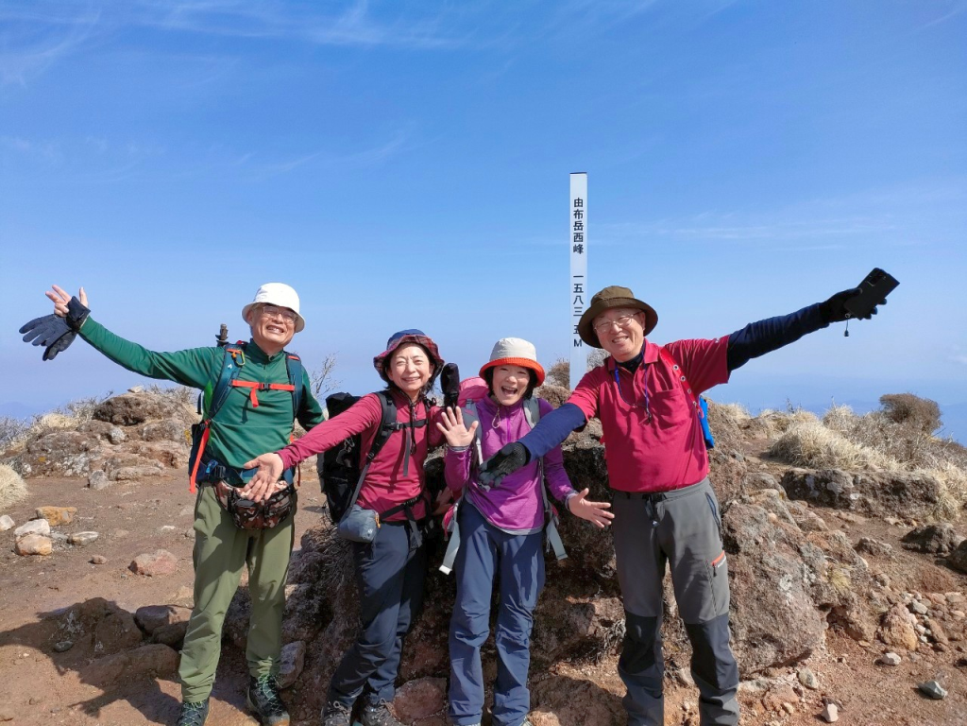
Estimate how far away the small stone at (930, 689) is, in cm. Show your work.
Endpoints: (918, 683), (946, 696)
Actual size ≈ 22.1 cm
Apparent size = √((946 − 918)² + (696 − 683)²) = 31 px
Focal length ≈ 590 px
Depth = focal length × actual size / apparent size = 590 × 22.1 / 31 = 420.6 cm
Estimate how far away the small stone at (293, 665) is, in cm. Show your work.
Endpoints: (294, 641), (288, 688)
Actual size ≈ 36.6 cm
Apparent size = √((294 − 288)² + (688 − 641)²) = 47 px
Depth = focal length × actual size / apparent size = 590 × 36.6 / 47 = 459.4 cm
